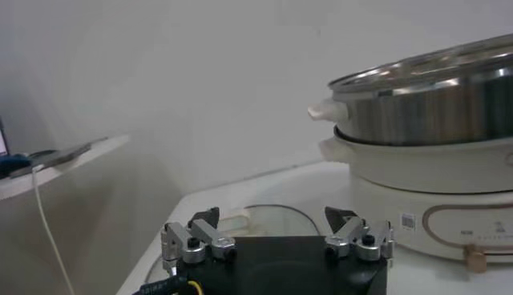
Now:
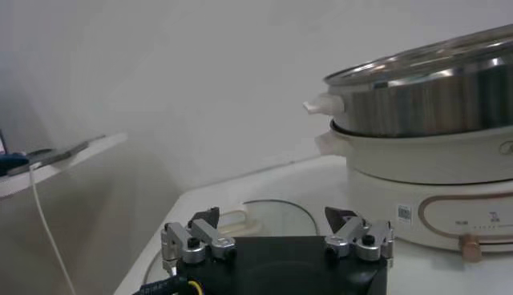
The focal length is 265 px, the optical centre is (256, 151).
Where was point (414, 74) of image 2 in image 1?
[419, 83]
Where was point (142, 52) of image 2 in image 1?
[145, 55]
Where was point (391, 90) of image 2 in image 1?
[396, 98]
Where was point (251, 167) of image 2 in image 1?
[252, 171]
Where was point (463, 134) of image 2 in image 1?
[469, 143]
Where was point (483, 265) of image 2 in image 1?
[488, 276]
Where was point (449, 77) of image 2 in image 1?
[454, 86]
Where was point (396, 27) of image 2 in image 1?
[399, 33]
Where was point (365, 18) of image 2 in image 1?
[368, 24]
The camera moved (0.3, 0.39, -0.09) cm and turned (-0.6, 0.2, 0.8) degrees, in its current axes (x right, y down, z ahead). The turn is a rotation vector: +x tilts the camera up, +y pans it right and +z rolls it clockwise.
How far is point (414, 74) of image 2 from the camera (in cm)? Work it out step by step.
Same point in image 1: (419, 83)
Lens distortion: small
Without the rotation = (419, 83) rotated by (0.6, -0.2, -0.8) degrees = (417, 78)
Parallax in y = 78 − 74 = 4 px, too small to triangulate
Depth by eye ≈ 25.4 cm
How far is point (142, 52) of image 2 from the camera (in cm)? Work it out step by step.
Same point in image 1: (145, 55)
Lens distortion: small
Without the rotation = (145, 55) rotated by (0.6, -0.2, -0.8) degrees = (142, 53)
Parallax in y = 53 − 52 = 1 px, too small to triangulate
Depth by eye ≈ 68.1 cm
